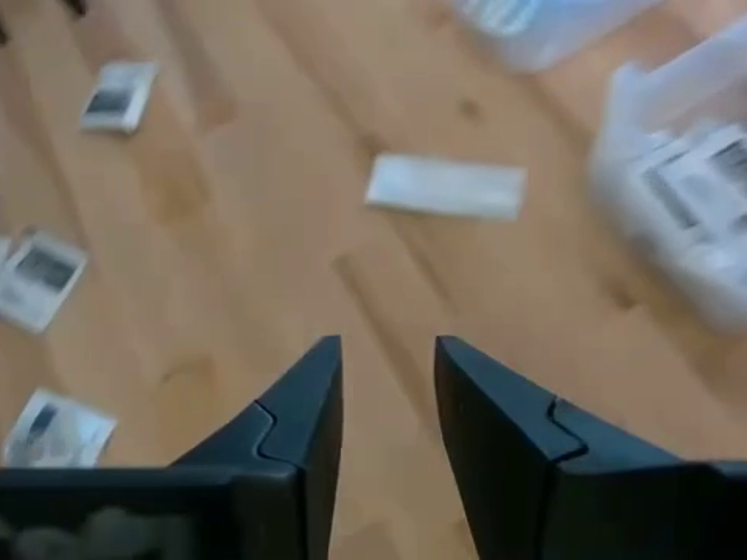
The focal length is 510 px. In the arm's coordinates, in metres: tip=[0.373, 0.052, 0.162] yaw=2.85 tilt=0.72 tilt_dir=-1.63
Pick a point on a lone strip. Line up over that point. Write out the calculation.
Lone strip: pixel (447, 185)
Where the gripper would land: (434, 416)
Gap right in the image ≈ 0.015 m
Gap up in the image ≈ 0.134 m
Image right, in the arm's axes = (cos(yaw), sin(yaw)) = (cos(2.85), sin(2.85)) = (-0.958, 0.287)
Image up, in the arm's axes = (-sin(yaw), cos(yaw)) = (-0.287, -0.958)
Move = gap right × image right + gap up × image up = 0.015 × (-0.958, 0.287) + 0.134 × (-0.287, -0.958) = (-0.053, -0.124) m
Target = tip + move = (0.373, 0.052) + (-0.053, -0.124) = (0.320, -0.072) m
Length of the move = √((-0.053)² + (-0.124)²) = 0.135 m
Lined up before the move (within 0.02 m)? 0.135 ≥ 0.02, so no
